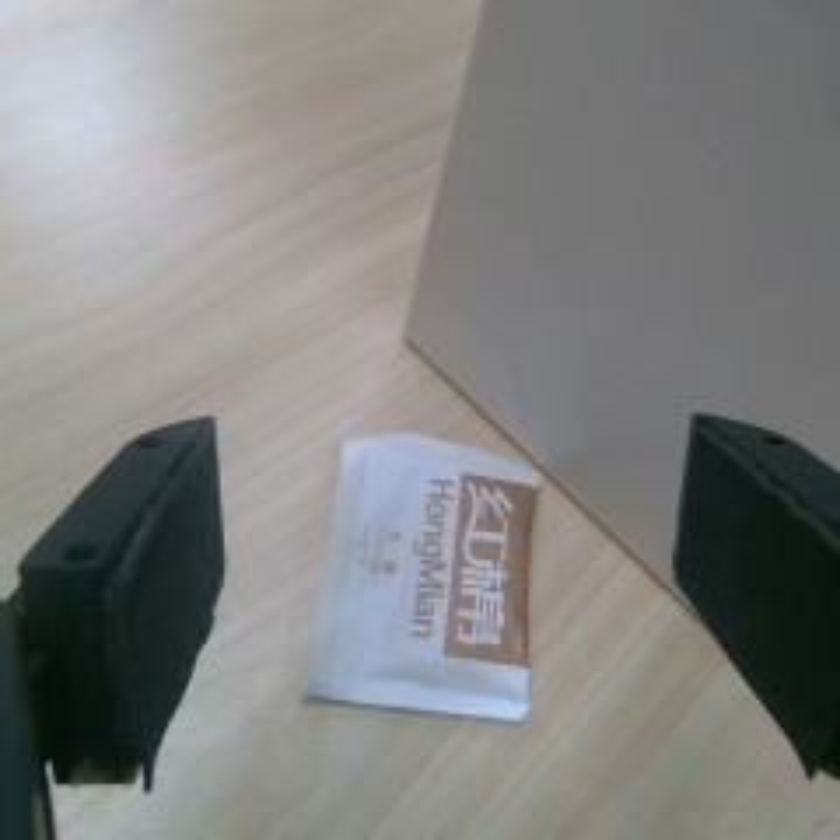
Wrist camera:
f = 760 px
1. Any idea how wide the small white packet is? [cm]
~4.6 centimeters
